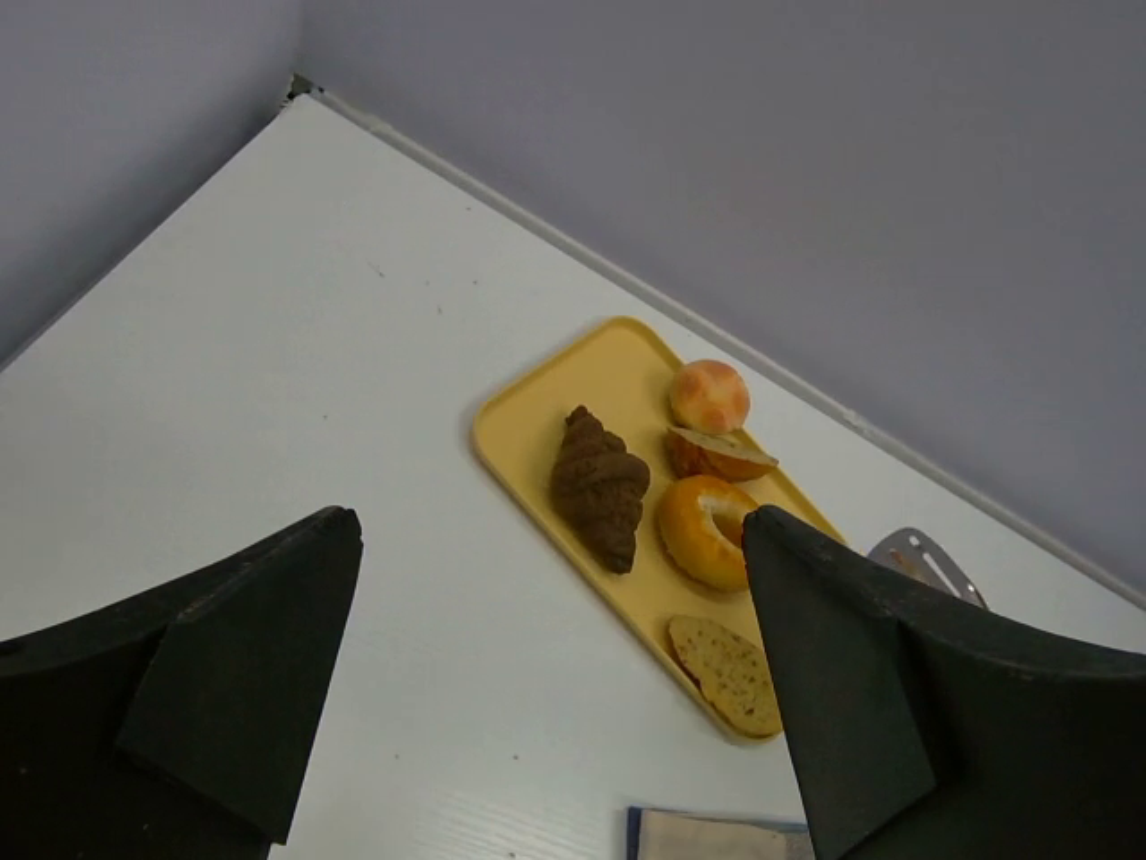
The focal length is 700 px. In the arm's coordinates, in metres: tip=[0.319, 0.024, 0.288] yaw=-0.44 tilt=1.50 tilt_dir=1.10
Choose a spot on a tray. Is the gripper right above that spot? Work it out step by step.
Tray: at (618, 371)
Going straight down, the gripper lands at: (318, 750)
Error right in the image ≈ 0.176 m
Error up in the image ≈ 0.304 m
Image right, in the arm's axes = (cos(yaw), sin(yaw)) = (cos(-0.44), sin(-0.44)) = (0.905, -0.426)
Image up, in the arm's axes = (-sin(yaw), cos(yaw)) = (0.426, 0.905)
Move = error right × image right + error up × image up = 0.176 × (0.905, -0.426) + 0.304 × (0.426, 0.905) = (0.289, 0.200) m
Goal = tip + move = (0.319, 0.024) + (0.289, 0.200) = (0.608, 0.224) m
Distance to move = √(0.289² + 0.200²) = 0.351 m
Lined up (within 0.02 m)? 0.351 ≥ 0.02, so no
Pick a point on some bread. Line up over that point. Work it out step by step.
Bread: at (729, 672)
Going straight down, the gripper lands at: (318, 750)
Error right in the image ≈ 0.248 m
Error up in the image ≈ 0.066 m
Image right, in the arm's axes = (cos(yaw), sin(yaw)) = (cos(-0.44), sin(-0.44)) = (0.905, -0.426)
Image up, in the arm's axes = (-sin(yaw), cos(yaw)) = (0.426, 0.905)
Move = error right × image right + error up × image up = 0.248 × (0.905, -0.426) + 0.066 × (0.426, 0.905) = (0.253, -0.046) m
Goal = tip + move = (0.319, 0.024) + (0.253, -0.046) = (0.572, -0.022) m
Distance to move = √(0.253² + (-0.046)²) = 0.257 m
Lined up before moving (within 0.02 m)? 0.257 ≥ 0.02, so no
